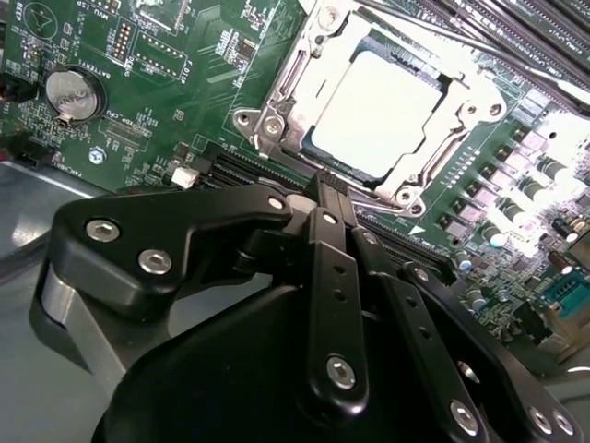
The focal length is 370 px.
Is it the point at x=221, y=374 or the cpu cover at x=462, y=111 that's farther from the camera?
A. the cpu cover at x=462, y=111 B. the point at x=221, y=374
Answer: A
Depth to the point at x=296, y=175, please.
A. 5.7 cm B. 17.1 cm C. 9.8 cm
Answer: B
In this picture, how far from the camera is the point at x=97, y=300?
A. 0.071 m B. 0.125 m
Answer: A
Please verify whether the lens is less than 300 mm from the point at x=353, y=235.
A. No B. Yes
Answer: B
